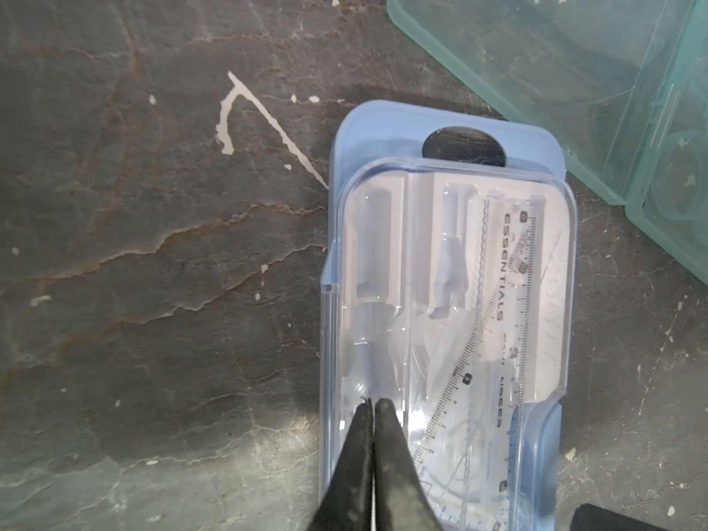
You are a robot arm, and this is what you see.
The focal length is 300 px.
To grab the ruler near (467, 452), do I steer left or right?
right

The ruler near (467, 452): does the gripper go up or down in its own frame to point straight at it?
down

